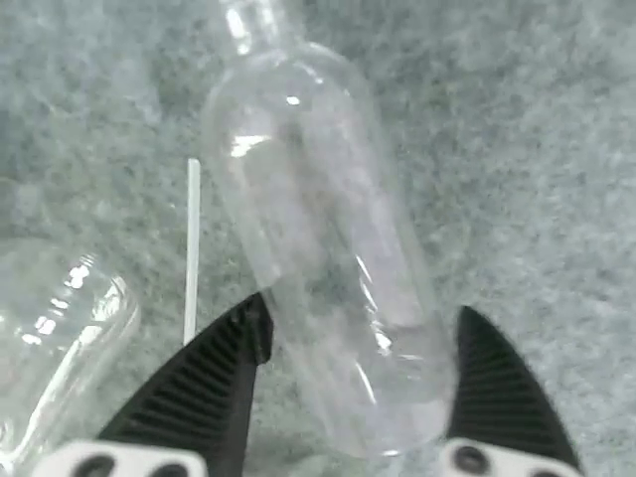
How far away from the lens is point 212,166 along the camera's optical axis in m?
0.132

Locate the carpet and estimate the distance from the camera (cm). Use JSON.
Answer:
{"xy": [536, 119], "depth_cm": 13.1}

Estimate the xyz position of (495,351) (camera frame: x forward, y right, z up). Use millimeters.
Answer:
(104, 39, -26)

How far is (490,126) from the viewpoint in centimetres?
13.1

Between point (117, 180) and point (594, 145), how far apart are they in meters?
0.141

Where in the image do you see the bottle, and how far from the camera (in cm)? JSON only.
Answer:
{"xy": [319, 228], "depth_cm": 12.4}

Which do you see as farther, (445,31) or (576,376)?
(576,376)

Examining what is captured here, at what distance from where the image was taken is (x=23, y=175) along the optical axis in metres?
0.131

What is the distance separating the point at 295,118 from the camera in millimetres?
116

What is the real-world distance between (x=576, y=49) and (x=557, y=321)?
3.29 inches

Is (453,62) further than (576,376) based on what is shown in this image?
No

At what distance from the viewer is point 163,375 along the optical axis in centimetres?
9.4

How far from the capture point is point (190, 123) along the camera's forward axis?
12.8cm

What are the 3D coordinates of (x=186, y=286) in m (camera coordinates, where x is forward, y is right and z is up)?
(0.142, -0.044, -0.015)

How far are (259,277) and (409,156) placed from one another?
2.32 inches

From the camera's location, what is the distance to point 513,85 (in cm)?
12.8

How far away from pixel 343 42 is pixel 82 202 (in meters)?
0.089

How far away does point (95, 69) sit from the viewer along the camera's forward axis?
123mm
